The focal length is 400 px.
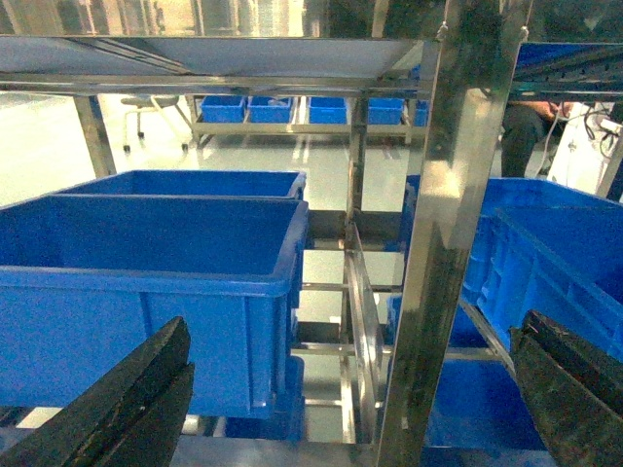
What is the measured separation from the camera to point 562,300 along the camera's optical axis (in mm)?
410

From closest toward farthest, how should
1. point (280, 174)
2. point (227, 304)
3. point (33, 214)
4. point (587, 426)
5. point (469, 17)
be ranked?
point (587, 426), point (469, 17), point (227, 304), point (33, 214), point (280, 174)

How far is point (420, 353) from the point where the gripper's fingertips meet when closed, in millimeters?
201

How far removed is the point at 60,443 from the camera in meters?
0.061

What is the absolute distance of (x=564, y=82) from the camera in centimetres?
47.5

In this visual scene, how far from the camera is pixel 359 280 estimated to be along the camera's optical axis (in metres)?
0.794

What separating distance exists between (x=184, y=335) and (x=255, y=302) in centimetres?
27.6

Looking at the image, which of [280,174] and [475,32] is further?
[280,174]

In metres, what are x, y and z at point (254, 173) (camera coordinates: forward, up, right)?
(1.001, 0.175, -0.166)

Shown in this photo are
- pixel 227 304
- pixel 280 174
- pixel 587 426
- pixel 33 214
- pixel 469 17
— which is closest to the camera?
pixel 587 426

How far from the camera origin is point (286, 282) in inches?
14.09

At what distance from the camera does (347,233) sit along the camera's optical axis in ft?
3.462

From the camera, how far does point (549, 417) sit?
89mm

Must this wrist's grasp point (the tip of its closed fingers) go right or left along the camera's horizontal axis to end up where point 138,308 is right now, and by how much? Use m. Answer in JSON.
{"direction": "left", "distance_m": 0.181}

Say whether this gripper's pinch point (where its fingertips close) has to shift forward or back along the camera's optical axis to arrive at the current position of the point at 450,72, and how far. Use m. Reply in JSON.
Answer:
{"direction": "forward", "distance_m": 0.082}

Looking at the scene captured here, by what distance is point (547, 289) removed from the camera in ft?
1.443

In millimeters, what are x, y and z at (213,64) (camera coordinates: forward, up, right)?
(369, 168, -100)

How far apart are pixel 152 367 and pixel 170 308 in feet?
1.038

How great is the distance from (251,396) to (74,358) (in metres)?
0.188

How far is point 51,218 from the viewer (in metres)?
0.685

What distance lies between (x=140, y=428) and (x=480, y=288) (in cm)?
63.1

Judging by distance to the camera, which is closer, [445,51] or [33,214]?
[445,51]

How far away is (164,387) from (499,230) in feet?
1.854

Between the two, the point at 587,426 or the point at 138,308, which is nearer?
the point at 587,426

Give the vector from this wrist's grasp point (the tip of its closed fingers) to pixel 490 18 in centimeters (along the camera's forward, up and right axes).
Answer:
(7.0, 12.0, 6.6)

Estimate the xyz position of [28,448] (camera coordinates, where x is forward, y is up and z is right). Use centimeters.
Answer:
(6.1, -3.2, -4.5)

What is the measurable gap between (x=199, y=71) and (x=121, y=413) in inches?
17.53
